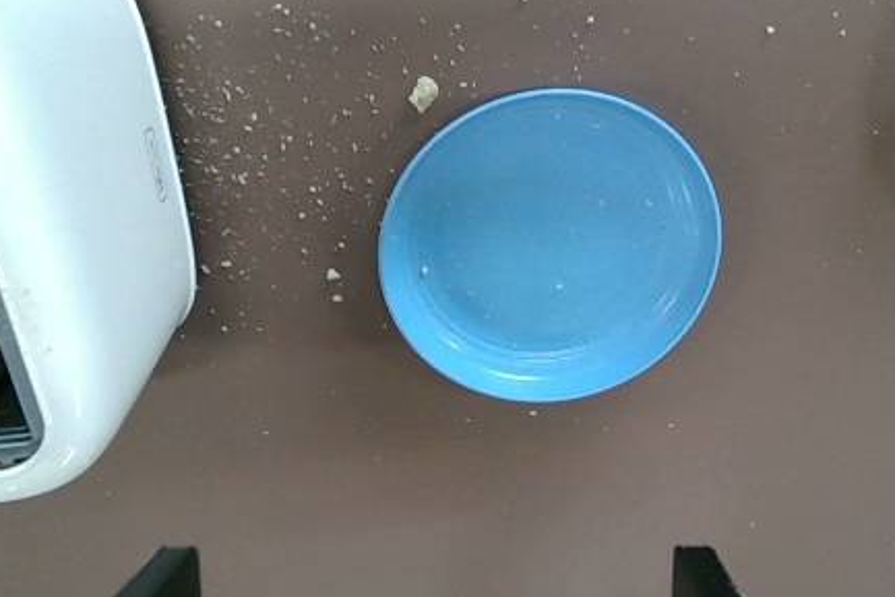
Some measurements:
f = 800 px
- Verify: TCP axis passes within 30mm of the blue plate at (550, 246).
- Nope
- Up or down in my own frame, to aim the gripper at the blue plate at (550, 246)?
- Up
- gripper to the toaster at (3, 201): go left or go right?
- Left
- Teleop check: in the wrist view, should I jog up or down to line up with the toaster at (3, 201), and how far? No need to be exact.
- Up 73mm
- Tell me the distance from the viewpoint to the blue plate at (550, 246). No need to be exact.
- 478mm
